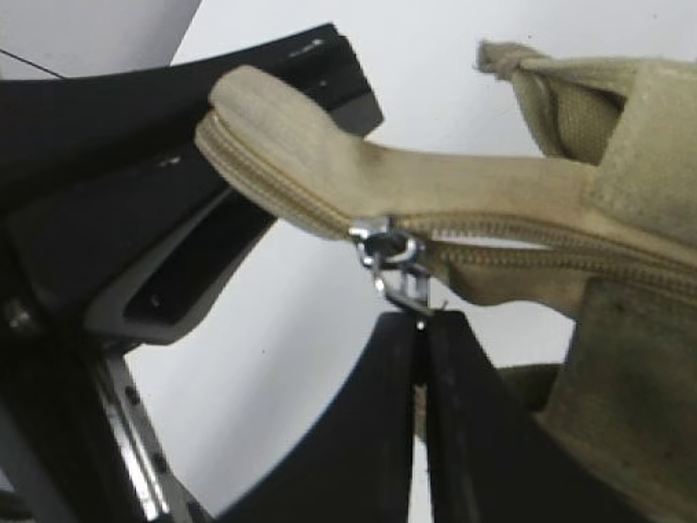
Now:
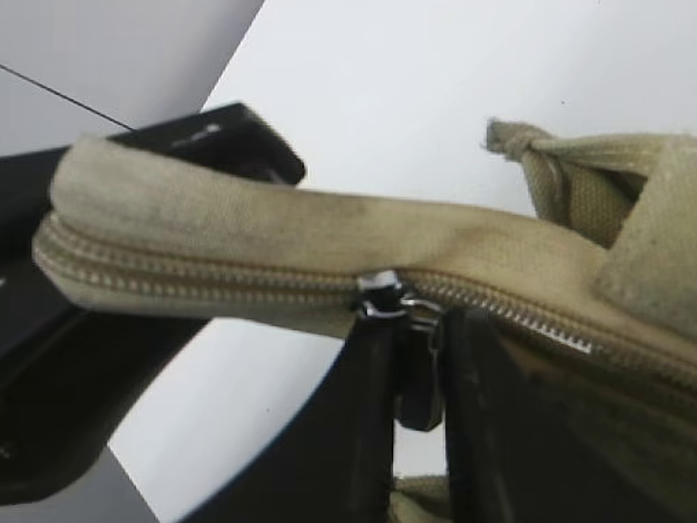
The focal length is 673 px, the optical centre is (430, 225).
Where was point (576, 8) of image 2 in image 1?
out of view
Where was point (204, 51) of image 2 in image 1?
[169, 19]
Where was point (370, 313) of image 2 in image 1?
moved
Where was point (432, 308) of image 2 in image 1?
moved
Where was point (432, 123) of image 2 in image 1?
[409, 76]
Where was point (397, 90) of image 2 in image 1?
[373, 46]
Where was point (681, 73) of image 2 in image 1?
[645, 15]
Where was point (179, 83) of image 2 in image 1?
[147, 53]
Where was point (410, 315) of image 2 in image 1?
moved
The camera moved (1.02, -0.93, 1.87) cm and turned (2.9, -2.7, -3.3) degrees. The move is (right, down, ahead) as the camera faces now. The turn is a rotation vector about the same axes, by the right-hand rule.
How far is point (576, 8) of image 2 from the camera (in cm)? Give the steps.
In image 1: out of view, so can't triangulate
Depth by eye ≈ 36.2 cm
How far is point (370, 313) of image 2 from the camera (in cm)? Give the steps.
In image 1: it moved, so can't triangulate
Depth by eye ≈ 11.2 cm
